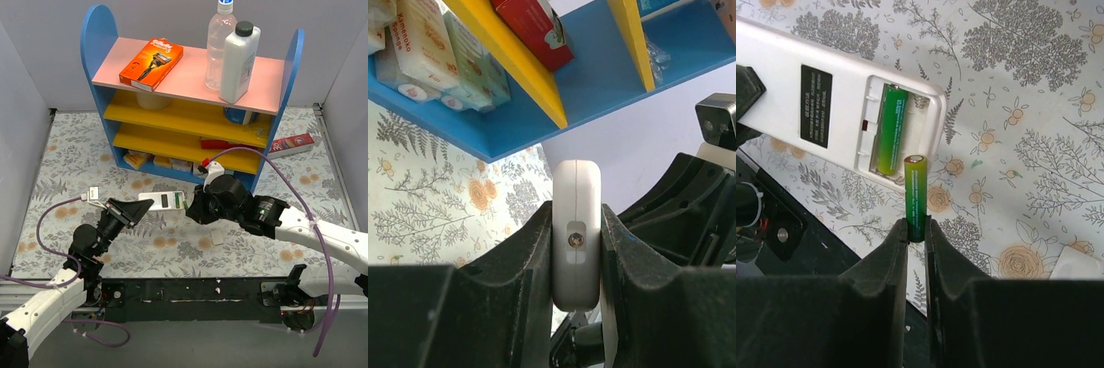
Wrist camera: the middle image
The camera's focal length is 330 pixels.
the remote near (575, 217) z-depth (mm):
107
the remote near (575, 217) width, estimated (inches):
0.6
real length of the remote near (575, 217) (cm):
5.0
